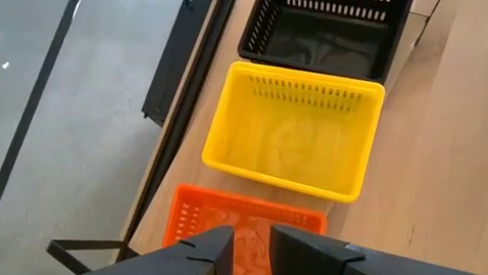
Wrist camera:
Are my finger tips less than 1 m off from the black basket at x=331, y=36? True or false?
True
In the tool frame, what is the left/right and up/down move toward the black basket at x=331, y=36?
Right: 0.131 m, up: 0.093 m
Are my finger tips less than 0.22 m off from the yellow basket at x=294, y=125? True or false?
False
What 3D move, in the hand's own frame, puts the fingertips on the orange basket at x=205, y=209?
Left: 0.029 m, down: 0.098 m, forward: 0.251 m
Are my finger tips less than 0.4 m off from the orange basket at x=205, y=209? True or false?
True
